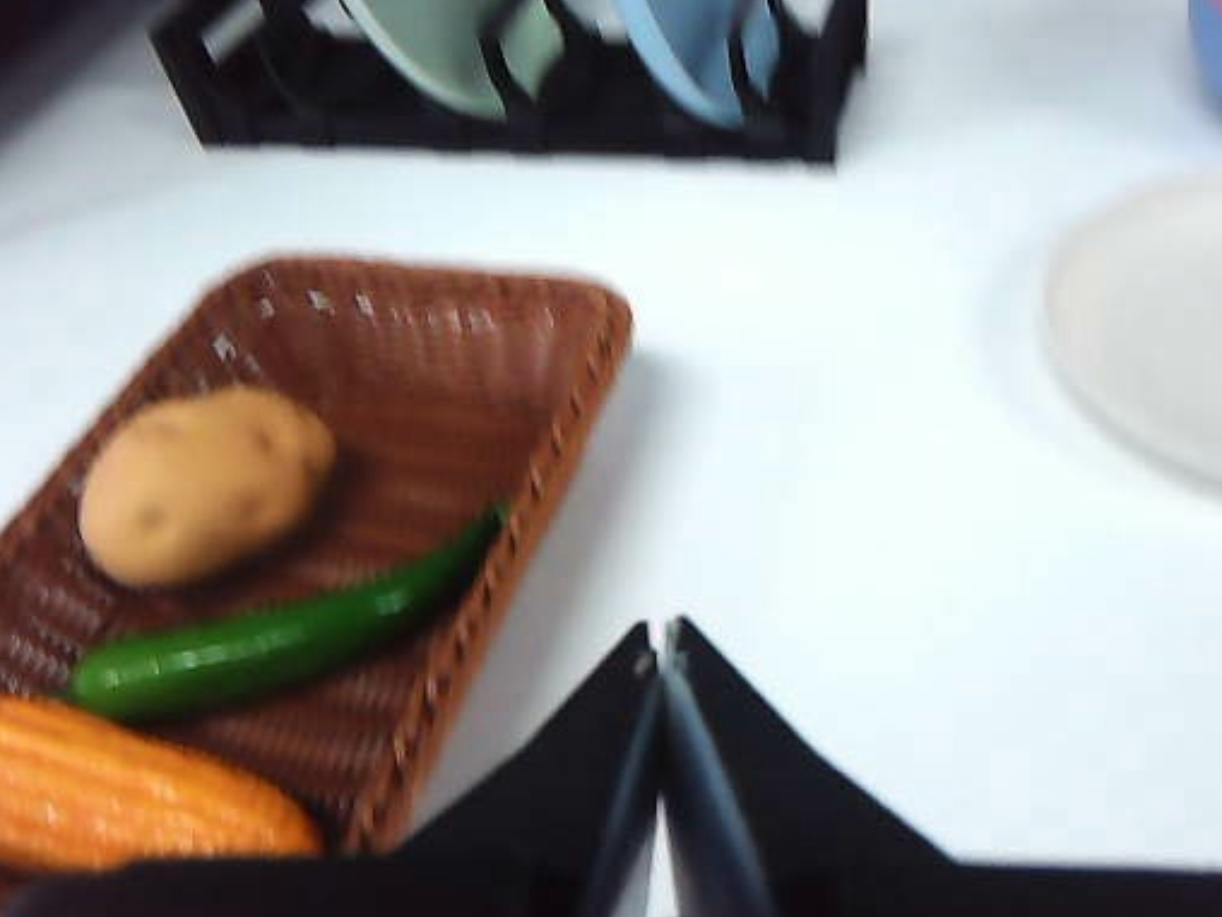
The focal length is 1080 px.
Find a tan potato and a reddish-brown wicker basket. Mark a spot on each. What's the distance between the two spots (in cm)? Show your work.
Tan potato: at (203, 480), depth ≈ 36.9 cm
Reddish-brown wicker basket: at (460, 383), depth ≈ 46.5 cm
Gap across the image ≈ 7.8 cm
Depth gap = 46.5 − 36.9 = 9.6 cm
Distance = √(gap across the image² + depth gap²) = √(7.8² + 9.6²) = 12.4 cm
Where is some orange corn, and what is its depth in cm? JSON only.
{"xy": [37, 785], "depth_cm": 30.7}
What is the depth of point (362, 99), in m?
0.64
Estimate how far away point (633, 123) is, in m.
0.59
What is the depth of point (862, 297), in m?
0.50
